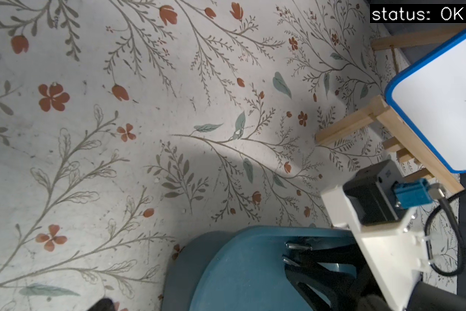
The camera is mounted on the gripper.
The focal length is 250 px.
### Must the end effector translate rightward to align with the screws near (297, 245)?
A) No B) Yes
B

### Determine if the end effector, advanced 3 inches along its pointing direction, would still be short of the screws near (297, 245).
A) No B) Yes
B

